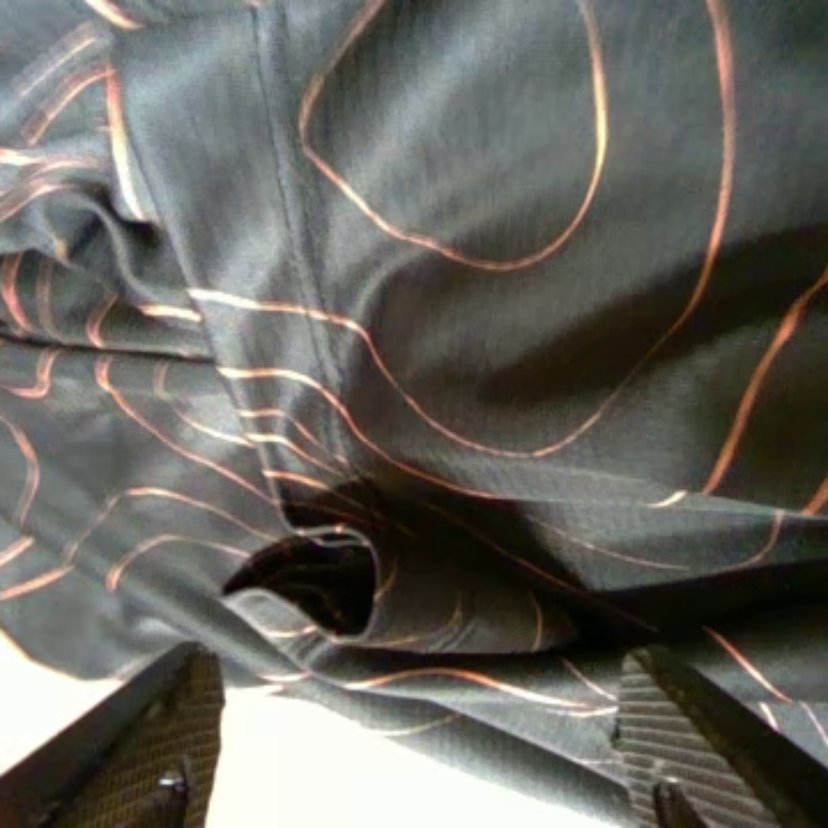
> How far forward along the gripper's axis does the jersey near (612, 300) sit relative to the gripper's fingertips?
The jersey near (612, 300): 2.6 cm.
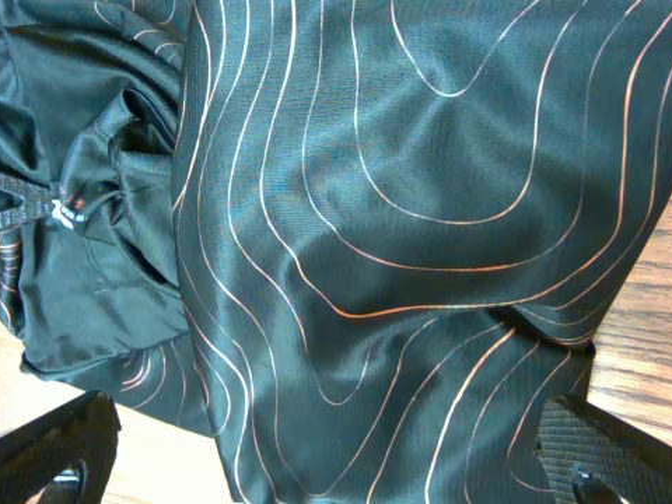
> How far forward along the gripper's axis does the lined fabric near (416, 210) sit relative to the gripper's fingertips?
The lined fabric near (416, 210): 6.0 cm.
